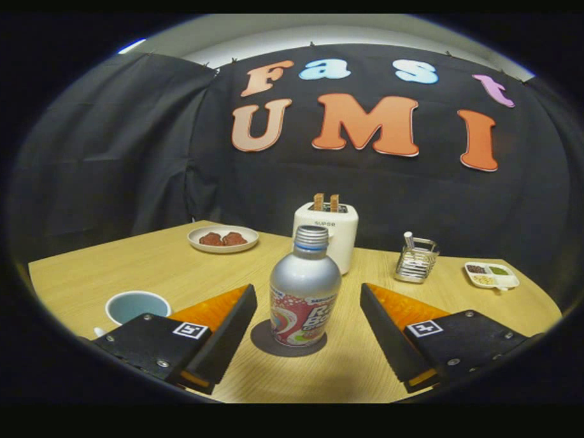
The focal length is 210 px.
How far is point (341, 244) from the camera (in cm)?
41.7
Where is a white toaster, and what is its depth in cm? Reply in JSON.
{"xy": [335, 233], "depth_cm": 41.1}
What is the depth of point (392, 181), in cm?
64.2
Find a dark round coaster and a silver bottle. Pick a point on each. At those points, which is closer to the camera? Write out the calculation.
Dark round coaster: at (280, 348), depth ≈ 21.5 cm
Silver bottle: at (304, 288), depth ≈ 17.5 cm
Depths: 17.5 < 21.5
Closer to the camera: silver bottle
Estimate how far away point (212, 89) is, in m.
0.77
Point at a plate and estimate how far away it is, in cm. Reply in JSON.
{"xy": [223, 239], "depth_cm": 58.1}
